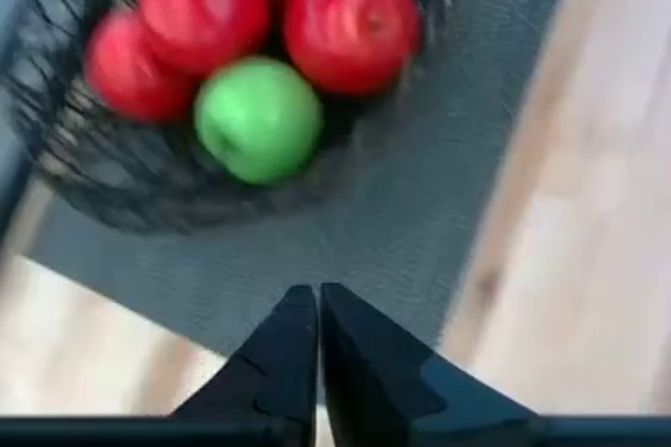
**Edge to edge, how wide is the green apple at (260, 105)?
[1] 40 millimeters [2] 57 millimeters [3] 80 millimeters**
3

**Kindly provide the distance between the red apple at (353, 22) and the basket at (134, 173).
[1] 209 millimeters [2] 833 millimeters [3] 331 millimeters [4] 525 millimeters**
1

**Tell me the distance between the camera and the green apple at (260, 105).
[1] 235 millimeters [2] 332 millimeters [3] 663 millimeters [4] 470 millimeters**
2

